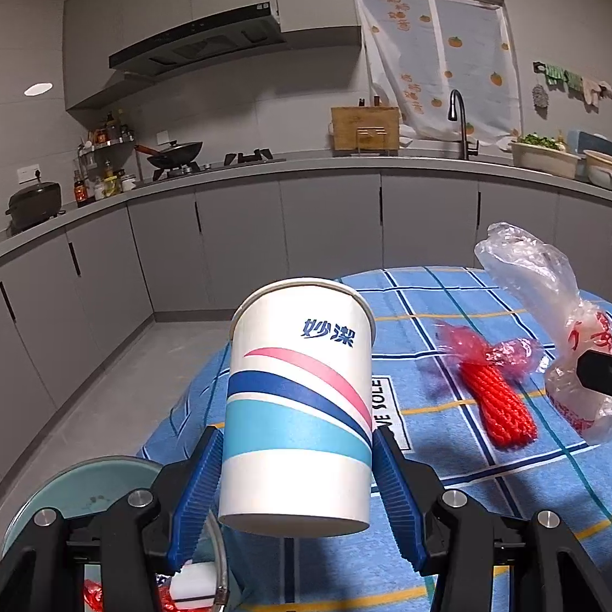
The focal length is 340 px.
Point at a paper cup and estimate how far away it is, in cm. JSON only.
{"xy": [296, 455], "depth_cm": 9.5}
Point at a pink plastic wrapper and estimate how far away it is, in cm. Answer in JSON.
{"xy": [519, 357], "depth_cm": 26.7}
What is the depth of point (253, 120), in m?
1.635
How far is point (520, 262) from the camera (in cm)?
14.2
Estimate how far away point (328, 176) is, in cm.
127.2
